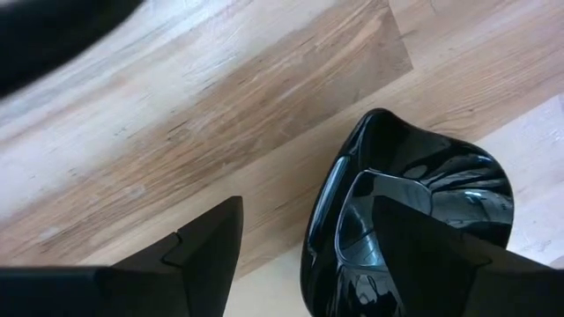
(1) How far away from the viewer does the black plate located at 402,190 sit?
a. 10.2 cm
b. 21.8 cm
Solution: a.
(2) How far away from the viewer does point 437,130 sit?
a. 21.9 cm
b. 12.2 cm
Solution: b.
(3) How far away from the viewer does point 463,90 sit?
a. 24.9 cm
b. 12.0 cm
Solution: b.
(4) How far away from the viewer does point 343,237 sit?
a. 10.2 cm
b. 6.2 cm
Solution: a.
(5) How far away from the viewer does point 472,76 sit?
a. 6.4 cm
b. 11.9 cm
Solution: b.
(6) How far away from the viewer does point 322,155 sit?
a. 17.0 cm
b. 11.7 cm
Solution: b.
